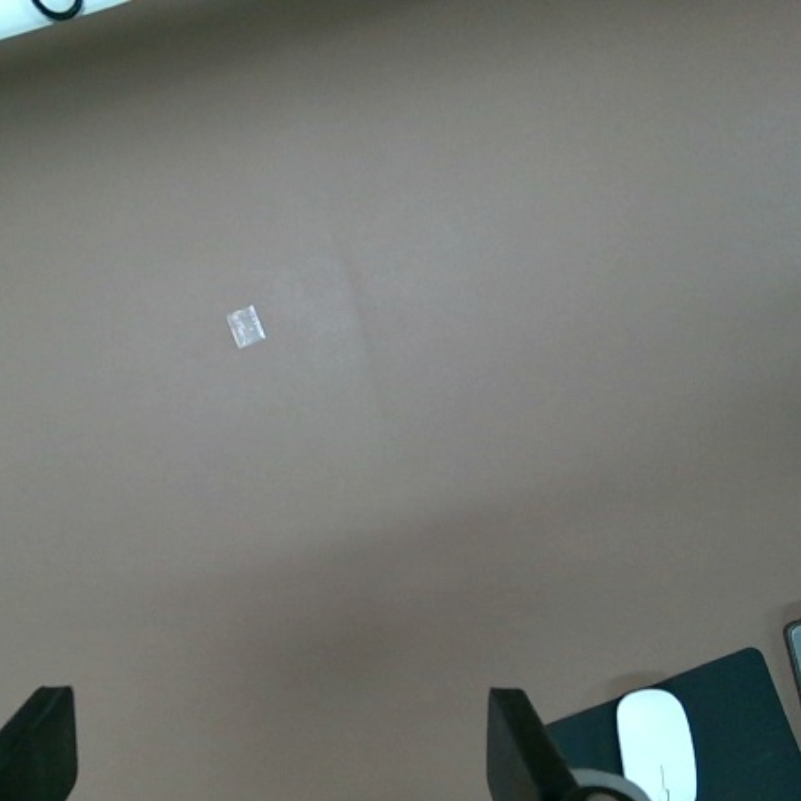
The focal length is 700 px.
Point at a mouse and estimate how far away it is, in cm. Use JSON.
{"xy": [655, 740], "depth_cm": 57.5}
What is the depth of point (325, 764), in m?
0.60
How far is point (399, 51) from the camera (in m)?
0.56
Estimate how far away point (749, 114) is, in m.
0.56
